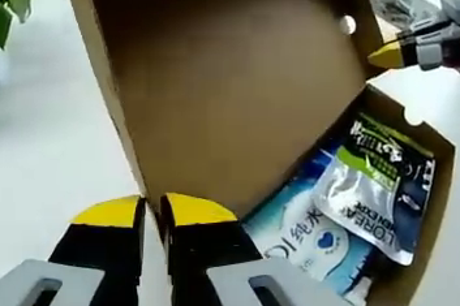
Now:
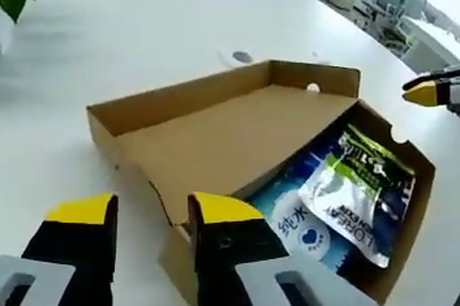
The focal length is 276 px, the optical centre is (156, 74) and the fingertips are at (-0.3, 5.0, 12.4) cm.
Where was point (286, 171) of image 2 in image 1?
[296, 173]
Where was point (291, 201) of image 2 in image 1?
[303, 204]
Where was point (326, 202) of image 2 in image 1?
[340, 202]
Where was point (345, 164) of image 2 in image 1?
[359, 157]
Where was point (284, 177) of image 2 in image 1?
[294, 180]
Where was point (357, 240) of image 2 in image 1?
[377, 239]
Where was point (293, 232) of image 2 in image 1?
[308, 237]
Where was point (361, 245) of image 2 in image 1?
[382, 244]
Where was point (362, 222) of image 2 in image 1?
[382, 218]
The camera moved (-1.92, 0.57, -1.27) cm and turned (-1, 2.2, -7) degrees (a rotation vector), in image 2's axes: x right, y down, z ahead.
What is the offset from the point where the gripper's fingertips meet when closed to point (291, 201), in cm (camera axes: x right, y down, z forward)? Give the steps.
In image 1: (303, 204)
Lens distortion: large, but it mostly cancels out here
Without the rotation = (303, 204) rotated by (1, -2.2, 7) degrees = (272, 212)
Parallax in x = 272 − 291 = -19 px
Pixels from centre = 272 − 156 = 116 px
Depth = (focal length × move right − pixels from centre × move ahead) ÷ parallax = (276 × (-1.92) − 116 × (-1.27)) ÷ (-19) = (-529.92 − (-147.32)) ÷ (-19) = -382.6 ÷ (-19) = 20.1 cm
Right of the camera ≈ 11.7 cm
Down from the camera ≈ 11.0 cm
From the fingertips = (right, down, depth) − fingertips = (11.7, 11.0, 20.1) − (-0.3, 5.0, 12.4) = (12.0, 6.0, 7.7) cm
Would closing now pinch that exact spot? no
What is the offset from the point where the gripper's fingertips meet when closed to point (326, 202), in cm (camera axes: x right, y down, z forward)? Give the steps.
In image 1: (340, 202)
Lens distortion: large, but it mostly cancels out here
Without the rotation = (340, 202) rotated by (1, -2.2, 7) degrees = (308, 213)
Parallax in x = 308 − 326 = -18 px
Pixels from centre = 308 − 156 = 152 px
Depth = (focal length × move right − pixels from centre × move ahead) ÷ parallax = (276 × (-1.92) − 152 × (-1.27)) ÷ (-18) = (-529.92 − (-193.04)) ÷ (-18) = -336.88 ÷ (-18) = 18.7 cm
Right of the camera ≈ 14.8 cm
Down from the camera ≈ 11.1 cm
From the fingertips = (right, down, depth) − fingertips = (14.8, 11.1, 18.7) − (-0.3, 5.0, 12.4) = (15.1, 6.1, 6.3) cm
Would closing now pinch that exact spot? no
